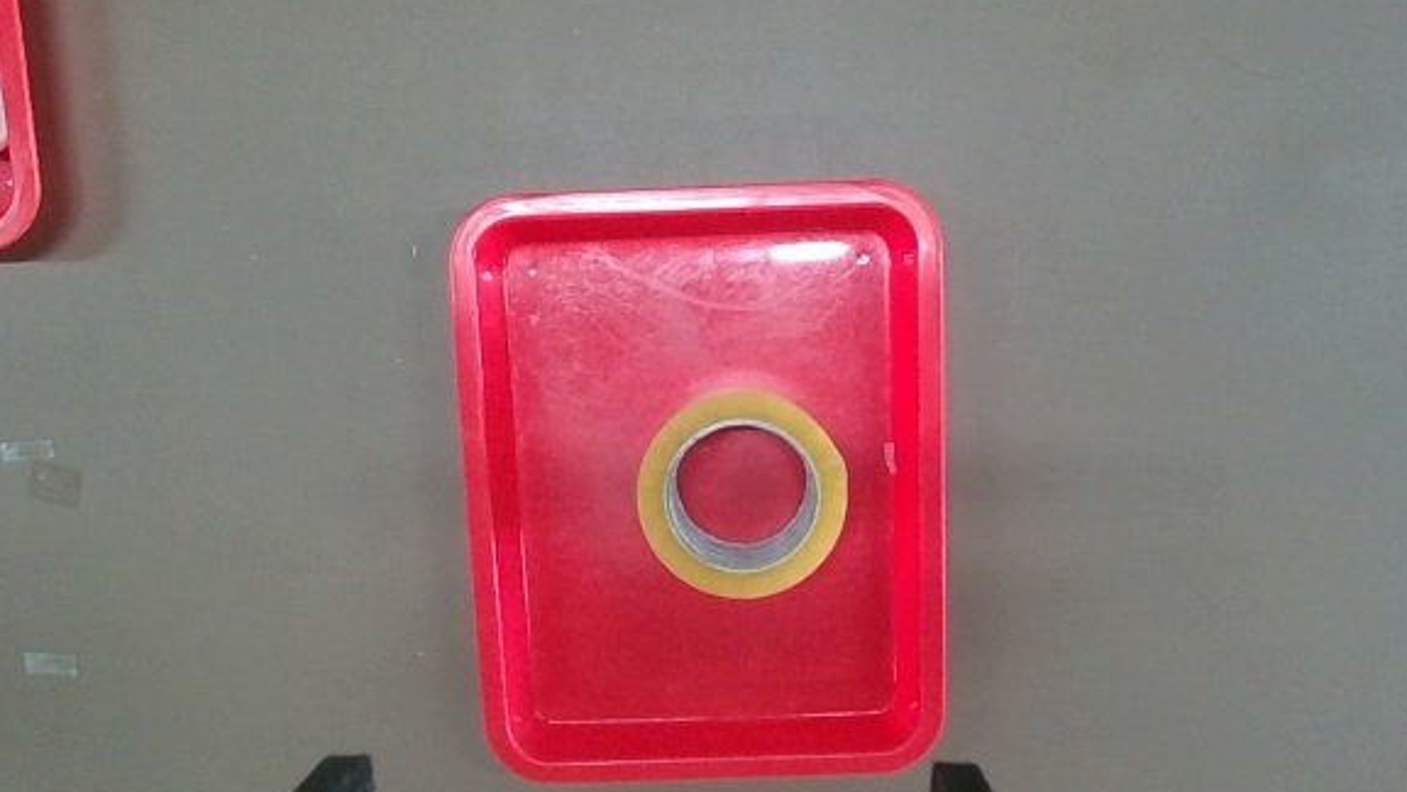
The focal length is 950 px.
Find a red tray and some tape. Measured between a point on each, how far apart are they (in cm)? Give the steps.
Red tray: pixel (694, 255), depth ≈ 53.6 cm
Tape: pixel (746, 495), depth ≈ 55.4 cm
Difference in the image plane ≈ 14.0 cm
Depth difference = 55.4 − 53.6 = 1.8 cm
Total distance = √(difference in the image plane² + depth difference²) = √(14.0² + 1.8²) = 14.1 cm
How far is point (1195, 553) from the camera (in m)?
0.554
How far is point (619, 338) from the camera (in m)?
0.543
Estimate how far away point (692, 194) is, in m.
0.515
